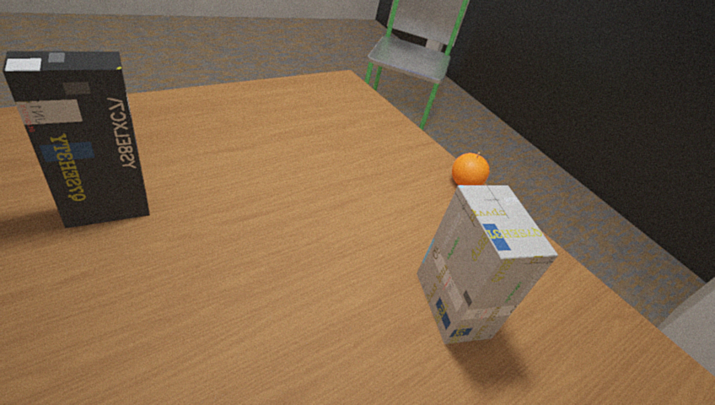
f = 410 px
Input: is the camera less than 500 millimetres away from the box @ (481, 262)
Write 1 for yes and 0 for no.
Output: 1
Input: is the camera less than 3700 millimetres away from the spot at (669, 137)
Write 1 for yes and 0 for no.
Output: 1
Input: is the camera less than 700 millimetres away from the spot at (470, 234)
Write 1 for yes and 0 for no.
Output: 1
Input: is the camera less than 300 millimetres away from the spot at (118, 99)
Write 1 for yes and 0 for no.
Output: 0
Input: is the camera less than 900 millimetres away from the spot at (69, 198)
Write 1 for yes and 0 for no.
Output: 1
